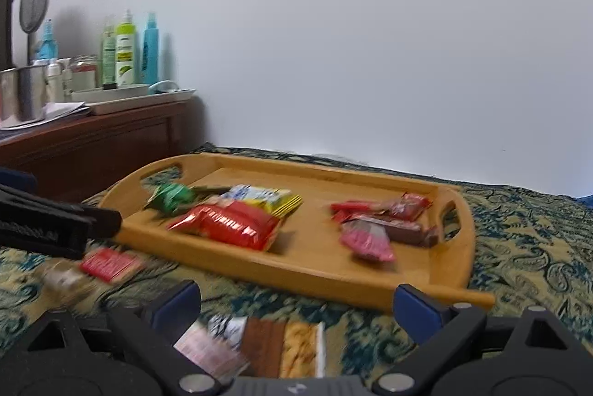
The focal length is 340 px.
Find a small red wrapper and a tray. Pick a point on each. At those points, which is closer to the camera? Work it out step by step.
Small red wrapper: at (239, 223), depth ≈ 25.7 cm
Tray: at (290, 269), depth ≈ 22.5 cm
Compare the depths: 22.5 < 25.7
Closer to the camera: tray
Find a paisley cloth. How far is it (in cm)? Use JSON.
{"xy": [545, 250], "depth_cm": 29.8}
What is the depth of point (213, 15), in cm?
67.0
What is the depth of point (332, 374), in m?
0.172
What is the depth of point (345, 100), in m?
0.651
